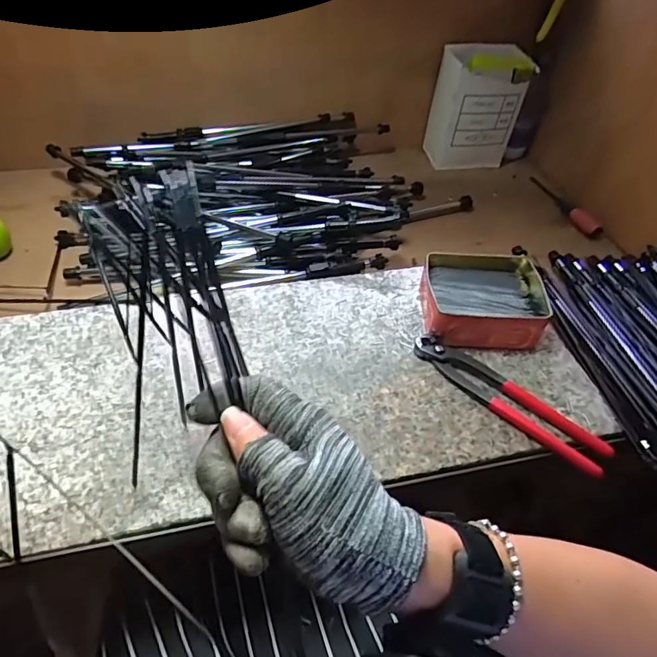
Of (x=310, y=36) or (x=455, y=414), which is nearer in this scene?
(x=455, y=414)

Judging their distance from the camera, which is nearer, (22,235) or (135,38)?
(22,235)

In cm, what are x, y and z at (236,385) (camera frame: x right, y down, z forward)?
(-4.8, 3.0, 25.8)

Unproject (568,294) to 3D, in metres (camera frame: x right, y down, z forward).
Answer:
(0.294, -0.041, 0.602)

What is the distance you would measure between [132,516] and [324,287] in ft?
1.013

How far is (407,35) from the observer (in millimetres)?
737

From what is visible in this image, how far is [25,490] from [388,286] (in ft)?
1.336

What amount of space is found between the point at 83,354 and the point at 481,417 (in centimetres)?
39.3

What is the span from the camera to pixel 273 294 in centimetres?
56.1

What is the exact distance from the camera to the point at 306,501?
21.3cm

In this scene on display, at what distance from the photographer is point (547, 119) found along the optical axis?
777 mm

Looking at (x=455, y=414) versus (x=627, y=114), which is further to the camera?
(x=627, y=114)

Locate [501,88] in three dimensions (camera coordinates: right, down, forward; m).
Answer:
(0.253, -0.350, 0.717)

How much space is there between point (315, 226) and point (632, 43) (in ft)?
1.494

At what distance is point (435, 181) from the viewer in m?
0.786

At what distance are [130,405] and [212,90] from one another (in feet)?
1.880

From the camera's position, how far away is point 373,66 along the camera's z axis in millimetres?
759

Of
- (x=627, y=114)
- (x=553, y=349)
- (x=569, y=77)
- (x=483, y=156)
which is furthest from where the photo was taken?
(x=483, y=156)

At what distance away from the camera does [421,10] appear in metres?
0.716

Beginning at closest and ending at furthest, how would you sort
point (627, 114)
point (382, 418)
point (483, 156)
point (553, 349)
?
point (382, 418) < point (553, 349) < point (627, 114) < point (483, 156)

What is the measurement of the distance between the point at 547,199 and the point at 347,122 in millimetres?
335

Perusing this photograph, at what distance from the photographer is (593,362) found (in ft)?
1.683

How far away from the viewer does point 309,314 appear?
54.1 cm
